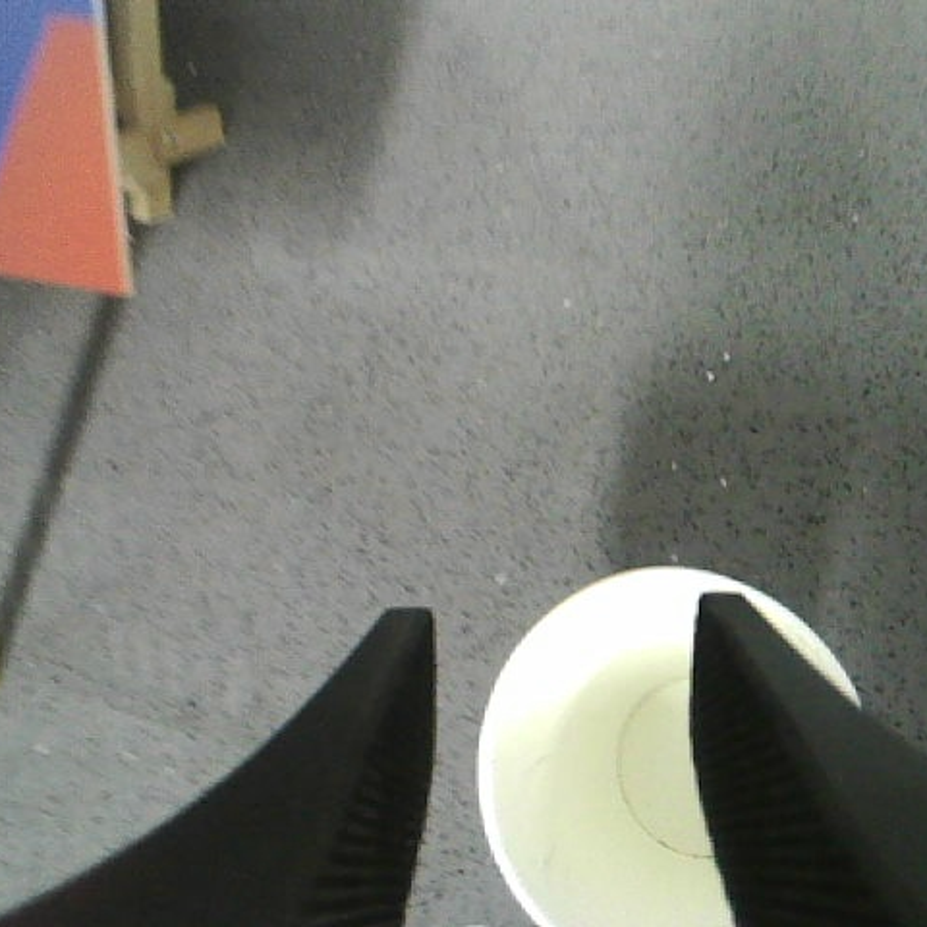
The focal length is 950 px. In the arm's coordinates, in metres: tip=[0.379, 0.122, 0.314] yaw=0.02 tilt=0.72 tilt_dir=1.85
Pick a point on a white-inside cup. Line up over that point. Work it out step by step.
White-inside cup: at (632, 812)
Where the gripper would land: (688, 708)
Error right in the image ≈ -0.019 m
Error up in the image ≈ -0.032 m
Image right, in the arm's axes = (cos(yaw), sin(yaw)) = (cos(0.02), sin(0.02)) = (1.000, 0.020)
Image up, in the arm's axes = (-sin(yaw), cos(yaw)) = (-0.020, 1.000)
Move = error right × image right + error up × image up = -0.019 × (1.000, 0.020) + (-0.032) × (-0.020, 1.000) = (-0.018, -0.032) m
New position = tip + move = (0.379, 0.122) + (-0.018, -0.032) = (0.361, 0.090) m
Length of the move = √((-0.018)² + (-0.032)²) = 0.037 m
Lined up before moving (within 0.02 m)? 0.037 ≥ 0.02, so no
